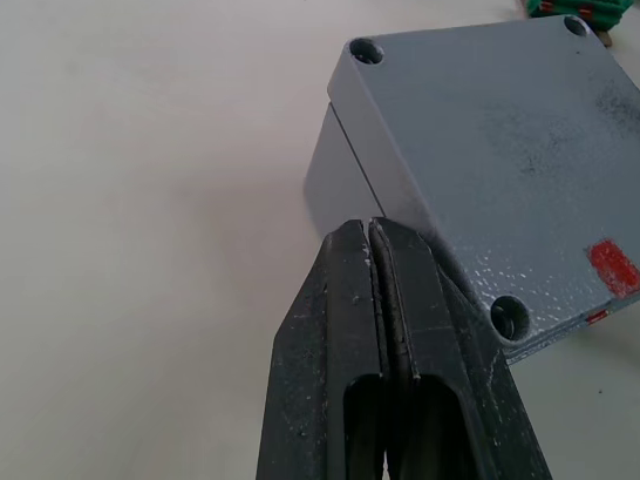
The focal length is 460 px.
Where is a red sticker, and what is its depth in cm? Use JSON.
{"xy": [618, 265], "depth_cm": 9.4}
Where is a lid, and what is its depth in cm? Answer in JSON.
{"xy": [498, 150], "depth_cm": 10.1}
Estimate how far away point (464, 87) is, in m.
0.107
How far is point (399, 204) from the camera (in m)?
0.097
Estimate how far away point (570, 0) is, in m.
0.214
